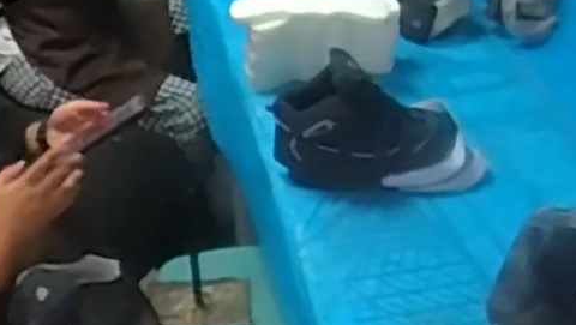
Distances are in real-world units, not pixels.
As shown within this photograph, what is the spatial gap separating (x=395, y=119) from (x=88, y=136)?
47.3 cm

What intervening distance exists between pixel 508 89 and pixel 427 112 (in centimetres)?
24.9

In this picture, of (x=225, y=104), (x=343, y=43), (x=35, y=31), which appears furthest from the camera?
(x=35, y=31)

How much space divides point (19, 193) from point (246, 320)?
1.591ft

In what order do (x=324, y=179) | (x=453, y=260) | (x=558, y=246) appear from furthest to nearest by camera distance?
(x=324, y=179) > (x=453, y=260) > (x=558, y=246)

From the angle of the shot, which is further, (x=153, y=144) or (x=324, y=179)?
(x=153, y=144)

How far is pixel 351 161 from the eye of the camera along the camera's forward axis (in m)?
1.397

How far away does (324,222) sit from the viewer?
4.450 feet

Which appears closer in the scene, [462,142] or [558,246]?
[558,246]

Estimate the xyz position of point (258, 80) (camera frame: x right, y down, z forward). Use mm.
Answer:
(-51, -141, 1641)

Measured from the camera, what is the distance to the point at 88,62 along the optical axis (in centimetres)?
225.2

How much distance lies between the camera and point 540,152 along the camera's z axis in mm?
1445

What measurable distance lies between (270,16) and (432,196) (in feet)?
1.468

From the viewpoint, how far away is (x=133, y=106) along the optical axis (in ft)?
4.708

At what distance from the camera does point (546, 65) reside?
1.661 metres

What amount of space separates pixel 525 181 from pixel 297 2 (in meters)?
0.514

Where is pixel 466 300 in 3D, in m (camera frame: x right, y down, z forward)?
(0.228, 0.177, 1.220)

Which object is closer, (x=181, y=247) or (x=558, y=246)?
(x=558, y=246)

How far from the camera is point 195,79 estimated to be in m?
2.242

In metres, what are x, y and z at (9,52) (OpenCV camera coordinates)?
(-0.642, -0.254, 2.183)

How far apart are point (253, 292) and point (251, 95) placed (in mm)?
345

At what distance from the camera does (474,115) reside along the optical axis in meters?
1.551

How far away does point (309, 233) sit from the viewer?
1.343 meters
